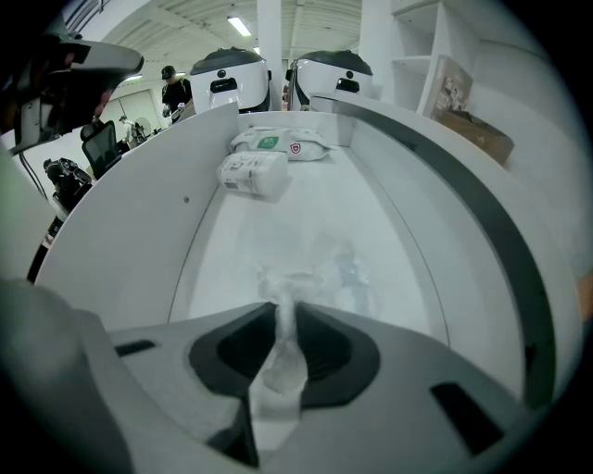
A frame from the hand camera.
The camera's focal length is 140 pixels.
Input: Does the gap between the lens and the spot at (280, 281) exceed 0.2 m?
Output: no
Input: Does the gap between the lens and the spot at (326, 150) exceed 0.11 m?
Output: yes
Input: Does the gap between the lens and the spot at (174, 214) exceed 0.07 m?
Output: yes
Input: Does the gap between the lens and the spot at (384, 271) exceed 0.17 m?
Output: no
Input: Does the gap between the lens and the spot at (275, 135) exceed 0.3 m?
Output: no
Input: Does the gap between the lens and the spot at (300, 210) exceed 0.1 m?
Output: yes
